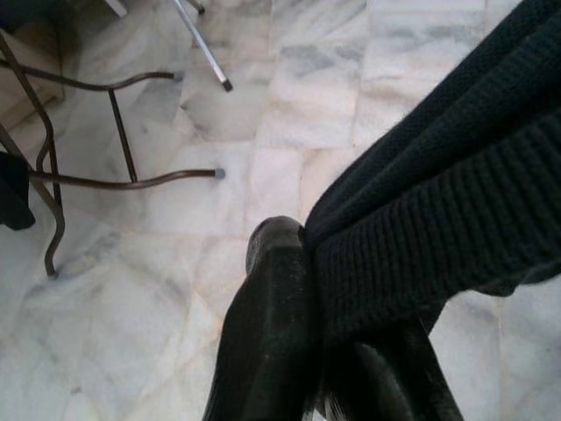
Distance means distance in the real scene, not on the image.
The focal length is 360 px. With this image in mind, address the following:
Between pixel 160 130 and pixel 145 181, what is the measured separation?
27.9 centimetres

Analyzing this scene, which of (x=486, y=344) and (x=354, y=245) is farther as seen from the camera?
(x=486, y=344)

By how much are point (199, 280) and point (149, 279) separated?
0.15 metres

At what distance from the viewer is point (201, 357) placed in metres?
0.79

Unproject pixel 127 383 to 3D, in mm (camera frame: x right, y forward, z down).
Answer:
(-365, 819, 403)

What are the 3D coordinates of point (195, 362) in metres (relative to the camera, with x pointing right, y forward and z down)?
(-0.200, 0.786, 0.339)

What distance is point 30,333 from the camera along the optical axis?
3.155ft

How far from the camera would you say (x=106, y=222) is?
1.02 metres

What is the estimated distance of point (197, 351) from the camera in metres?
0.79

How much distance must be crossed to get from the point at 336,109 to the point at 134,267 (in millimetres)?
659

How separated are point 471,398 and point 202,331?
1.785 ft

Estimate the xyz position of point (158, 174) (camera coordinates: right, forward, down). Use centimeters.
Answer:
(-36.1, 100.9, -10.0)

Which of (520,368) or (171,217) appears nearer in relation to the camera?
(520,368)

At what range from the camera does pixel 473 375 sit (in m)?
0.61

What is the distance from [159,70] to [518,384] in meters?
1.26

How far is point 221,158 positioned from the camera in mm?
955

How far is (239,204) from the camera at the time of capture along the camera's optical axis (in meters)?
0.89

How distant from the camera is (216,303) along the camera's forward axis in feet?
2.68

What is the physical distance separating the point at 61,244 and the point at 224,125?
60.4cm

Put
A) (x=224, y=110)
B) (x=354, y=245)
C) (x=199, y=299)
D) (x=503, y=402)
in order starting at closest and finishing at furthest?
(x=354, y=245), (x=503, y=402), (x=199, y=299), (x=224, y=110)

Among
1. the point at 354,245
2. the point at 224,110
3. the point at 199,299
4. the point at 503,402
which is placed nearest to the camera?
the point at 354,245

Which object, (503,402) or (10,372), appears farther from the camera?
(10,372)

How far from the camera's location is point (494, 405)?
0.59 m
